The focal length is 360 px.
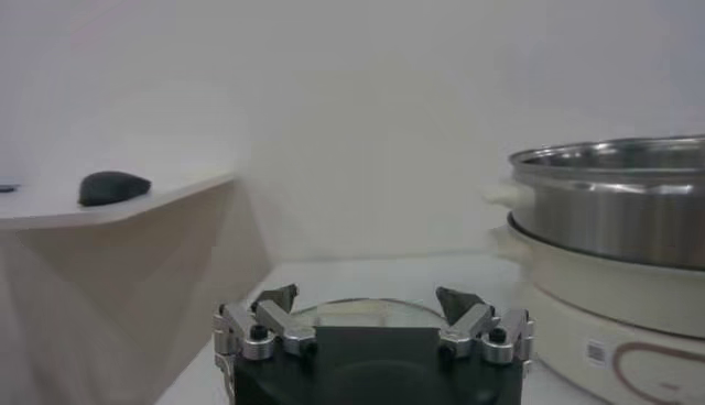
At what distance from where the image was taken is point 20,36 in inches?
29.77

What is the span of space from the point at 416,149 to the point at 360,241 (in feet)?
0.730

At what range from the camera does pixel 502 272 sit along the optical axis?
2.035 ft

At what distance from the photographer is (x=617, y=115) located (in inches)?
24.61

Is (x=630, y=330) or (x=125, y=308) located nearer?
(x=630, y=330)

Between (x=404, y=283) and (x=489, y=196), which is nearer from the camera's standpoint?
(x=489, y=196)

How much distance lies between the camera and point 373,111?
69.1 centimetres

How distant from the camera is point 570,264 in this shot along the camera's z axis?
0.329 m

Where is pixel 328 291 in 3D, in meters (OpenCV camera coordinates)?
(-0.044, 0.151, 0.631)

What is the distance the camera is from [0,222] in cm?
46.9

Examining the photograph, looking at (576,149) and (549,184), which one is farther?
(576,149)

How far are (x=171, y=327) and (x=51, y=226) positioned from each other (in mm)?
527

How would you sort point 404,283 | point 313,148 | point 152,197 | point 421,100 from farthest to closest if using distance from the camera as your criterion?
point 313,148 > point 421,100 > point 404,283 > point 152,197

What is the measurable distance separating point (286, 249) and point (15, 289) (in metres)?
0.763

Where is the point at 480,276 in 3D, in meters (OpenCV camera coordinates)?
(0.214, 0.123, 0.612)

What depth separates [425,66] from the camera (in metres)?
0.656

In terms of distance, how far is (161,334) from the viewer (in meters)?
0.910

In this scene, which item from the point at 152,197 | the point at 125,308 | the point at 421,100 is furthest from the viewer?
the point at 125,308

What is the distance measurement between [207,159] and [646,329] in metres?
0.753

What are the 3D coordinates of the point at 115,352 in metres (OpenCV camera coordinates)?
(-0.634, 0.394, 0.950)

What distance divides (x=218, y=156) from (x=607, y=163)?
68.3 centimetres

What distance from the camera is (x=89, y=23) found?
728 mm

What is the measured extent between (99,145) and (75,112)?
85 millimetres
